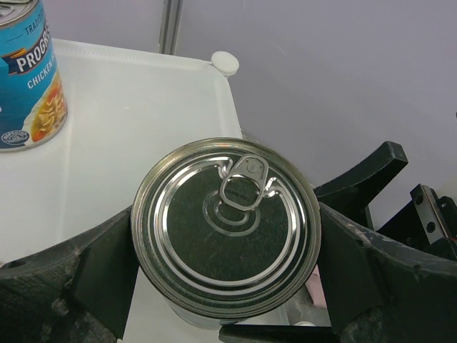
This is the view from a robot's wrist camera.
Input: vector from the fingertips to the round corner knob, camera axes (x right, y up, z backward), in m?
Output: (-0.008, 0.153, -0.190)
